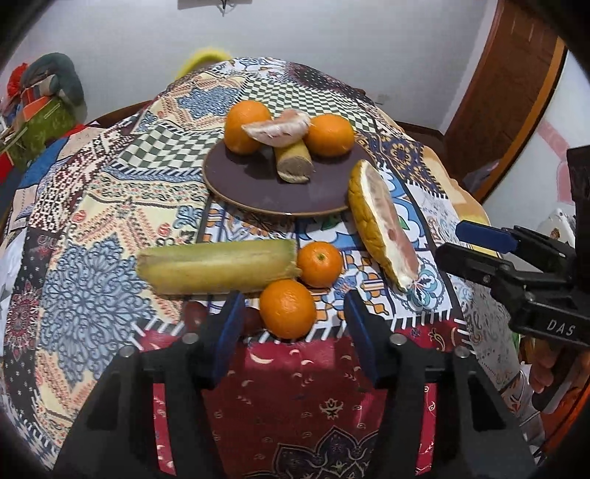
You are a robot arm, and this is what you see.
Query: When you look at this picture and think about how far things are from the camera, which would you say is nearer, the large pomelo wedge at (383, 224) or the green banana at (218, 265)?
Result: The green banana
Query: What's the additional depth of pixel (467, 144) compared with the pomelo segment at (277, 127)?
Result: 131.6 cm
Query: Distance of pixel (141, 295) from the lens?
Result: 13.6 cm
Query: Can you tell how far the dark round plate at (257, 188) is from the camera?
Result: 21.9 cm
